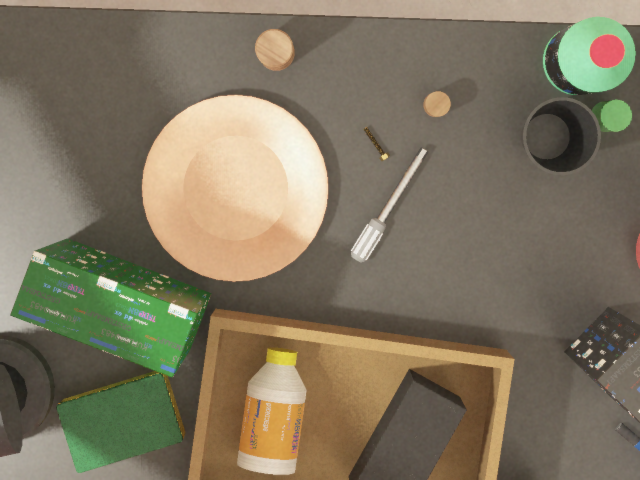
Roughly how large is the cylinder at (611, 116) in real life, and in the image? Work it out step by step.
True span ≈ 3.4 cm
Edges: (596, 116), (631, 116)
Span in pixels = 631 - 596 = 35 px
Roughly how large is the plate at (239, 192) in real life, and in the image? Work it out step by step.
True span ≈ 18.6 cm
Edges: (169, 122), (300, 253)
Span in pixels = √((300 - 169)² + (253 - 122)²) = 185 px
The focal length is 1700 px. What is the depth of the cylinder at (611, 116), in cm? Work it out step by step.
Depth = focal length × true span / span in pixels = 1700 × 3.4 / 35 = 165.1 cm
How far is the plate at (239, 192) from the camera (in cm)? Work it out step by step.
Depth = focal length × true span / span in pixels = 1700 × 18.6 / 185 = 170.9 cm
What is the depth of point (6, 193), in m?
1.73
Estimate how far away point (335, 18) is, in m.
1.72
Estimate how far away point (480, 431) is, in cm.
173.7
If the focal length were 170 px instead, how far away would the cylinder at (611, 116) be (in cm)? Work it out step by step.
Depth = focal length × true span / span in pixels = 170 × 3.4 / 35 = 16.5 cm
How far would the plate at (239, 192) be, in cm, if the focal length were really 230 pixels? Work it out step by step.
Depth = focal length × true span / span in pixels = 230 × 18.6 / 185 = 23.1 cm
